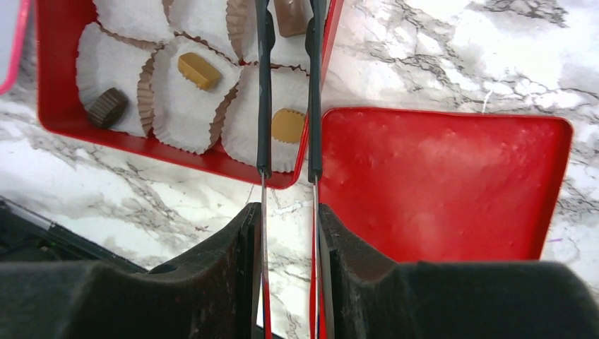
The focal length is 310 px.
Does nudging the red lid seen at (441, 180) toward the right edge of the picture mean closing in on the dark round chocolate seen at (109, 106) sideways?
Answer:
no
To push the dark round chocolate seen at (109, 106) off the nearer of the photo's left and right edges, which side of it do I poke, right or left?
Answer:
right
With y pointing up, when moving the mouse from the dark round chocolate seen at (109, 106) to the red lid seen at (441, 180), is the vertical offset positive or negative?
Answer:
negative
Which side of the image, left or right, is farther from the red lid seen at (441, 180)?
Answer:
left
